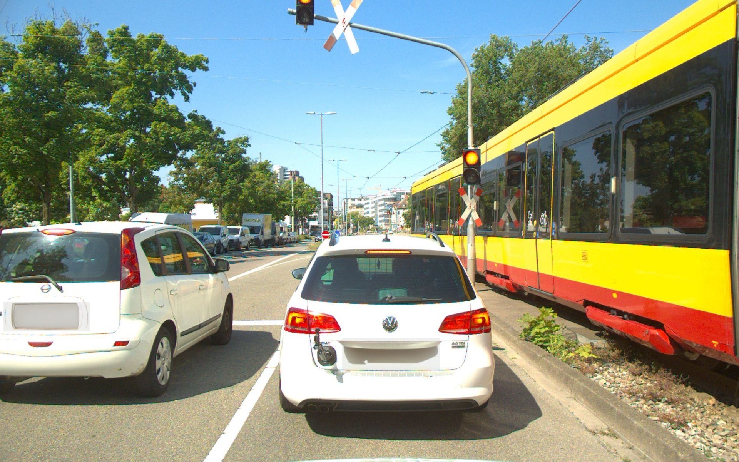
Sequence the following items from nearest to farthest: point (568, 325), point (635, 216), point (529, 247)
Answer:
point (635, 216)
point (568, 325)
point (529, 247)

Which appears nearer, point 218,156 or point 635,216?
point 635,216

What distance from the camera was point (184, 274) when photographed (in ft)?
21.2

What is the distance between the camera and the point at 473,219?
44.5 ft

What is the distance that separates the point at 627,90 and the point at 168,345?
5465mm

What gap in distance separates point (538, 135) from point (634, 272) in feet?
13.5

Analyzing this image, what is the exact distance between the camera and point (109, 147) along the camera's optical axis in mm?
30703

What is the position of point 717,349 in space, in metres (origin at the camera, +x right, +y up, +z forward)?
(2.92, -1.00, 5.32)

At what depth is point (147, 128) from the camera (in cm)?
3383

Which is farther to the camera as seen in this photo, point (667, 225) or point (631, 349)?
point (631, 349)

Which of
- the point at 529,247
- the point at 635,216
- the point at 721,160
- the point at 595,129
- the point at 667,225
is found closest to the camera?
the point at 721,160

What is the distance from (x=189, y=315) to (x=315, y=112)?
4360cm

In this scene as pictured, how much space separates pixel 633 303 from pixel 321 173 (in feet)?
141

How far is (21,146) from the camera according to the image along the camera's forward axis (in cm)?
2258

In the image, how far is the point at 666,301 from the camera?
614 centimetres

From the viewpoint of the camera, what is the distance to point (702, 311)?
18.2 ft

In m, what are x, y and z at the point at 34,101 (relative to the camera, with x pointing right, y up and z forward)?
(-13.11, 4.61, 23.86)

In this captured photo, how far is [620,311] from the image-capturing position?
7096 mm

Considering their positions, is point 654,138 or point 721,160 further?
point 654,138

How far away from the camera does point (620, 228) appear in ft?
23.3

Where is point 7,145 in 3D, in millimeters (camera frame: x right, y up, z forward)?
(-13876, 2922, 23404)

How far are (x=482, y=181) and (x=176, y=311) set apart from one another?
8629mm

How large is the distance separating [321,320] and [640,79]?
4.36 m
